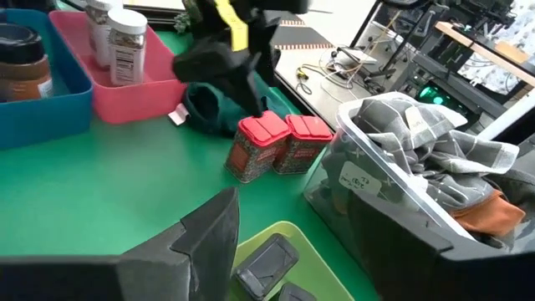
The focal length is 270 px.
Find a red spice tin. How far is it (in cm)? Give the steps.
Position in the image: (262, 133)
Endpoints: (236, 177), (273, 112)
Span in pixels = √((273 - 236)² + (177 - 112)²) = 75 px
Physical span ≈ 10.1 cm
Distance = focal length × physical span / span in pixels = 270 × 10.1 / 75 = 36.4 cm
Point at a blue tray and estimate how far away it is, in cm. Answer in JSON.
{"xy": [38, 120], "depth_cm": 29.0}
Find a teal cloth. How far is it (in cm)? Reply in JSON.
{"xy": [216, 114], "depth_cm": 38.5}
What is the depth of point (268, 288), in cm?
20.8
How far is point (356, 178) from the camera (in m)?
0.314
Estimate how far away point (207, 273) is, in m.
0.070
